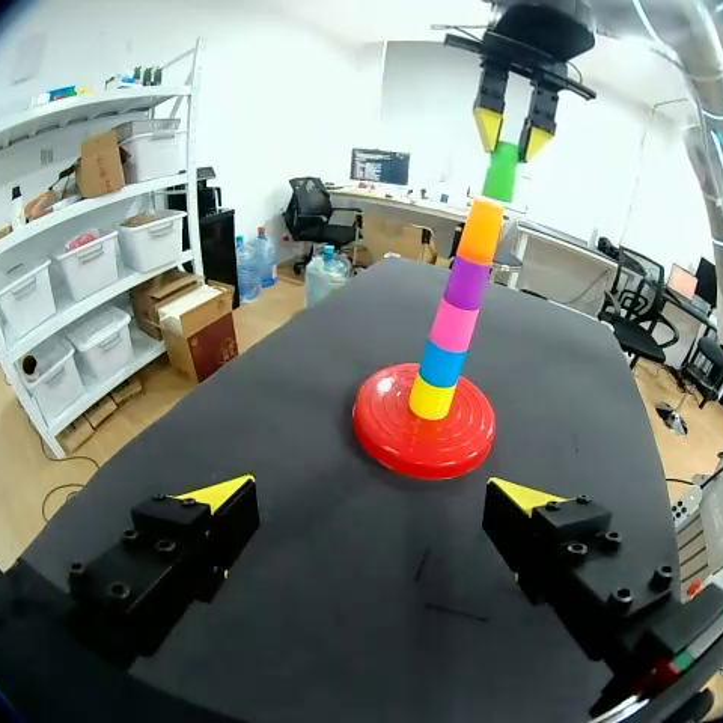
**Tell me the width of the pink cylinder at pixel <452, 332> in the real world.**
3.9 centimetres

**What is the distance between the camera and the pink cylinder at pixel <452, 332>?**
29.5 centimetres

